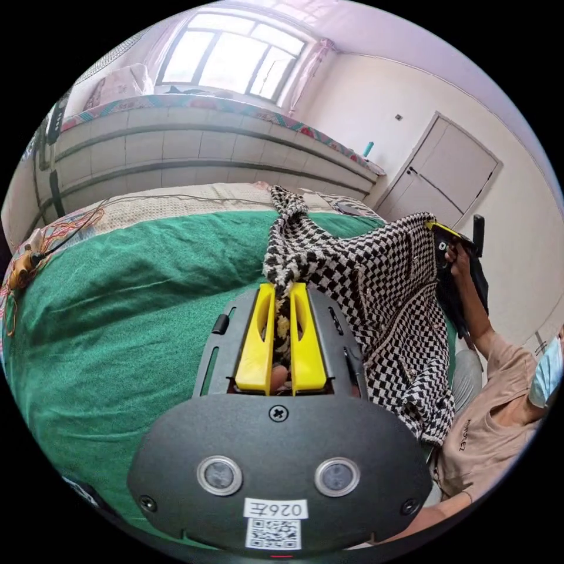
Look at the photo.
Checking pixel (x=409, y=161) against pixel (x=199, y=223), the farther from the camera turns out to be pixel (x=409, y=161).
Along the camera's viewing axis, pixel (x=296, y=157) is 115.5 cm out.
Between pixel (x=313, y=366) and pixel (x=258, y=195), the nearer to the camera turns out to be pixel (x=313, y=366).
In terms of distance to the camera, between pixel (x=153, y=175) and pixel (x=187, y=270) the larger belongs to pixel (x=153, y=175).
